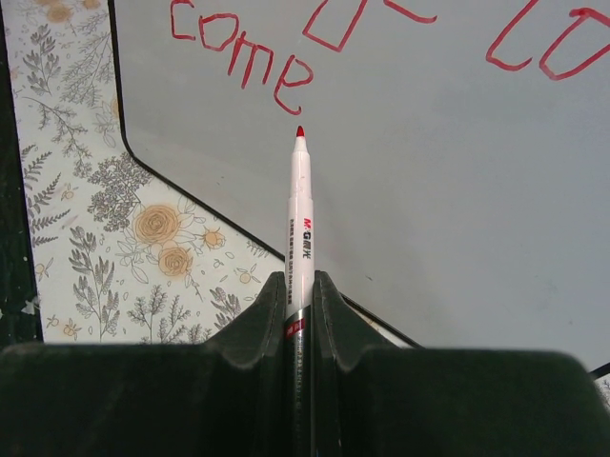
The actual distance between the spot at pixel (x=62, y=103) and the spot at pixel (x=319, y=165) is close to 30.8 cm.
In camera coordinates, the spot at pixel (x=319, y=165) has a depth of 26.6 cm.
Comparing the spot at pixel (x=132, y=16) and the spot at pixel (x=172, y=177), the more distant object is the spot at pixel (x=172, y=177).
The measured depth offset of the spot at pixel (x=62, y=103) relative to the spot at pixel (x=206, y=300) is 7.5 cm.
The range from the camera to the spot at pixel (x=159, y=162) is 34.8 cm.
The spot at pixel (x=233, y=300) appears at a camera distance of 31.7 cm.
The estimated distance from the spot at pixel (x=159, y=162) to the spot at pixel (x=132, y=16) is 12.2 cm.
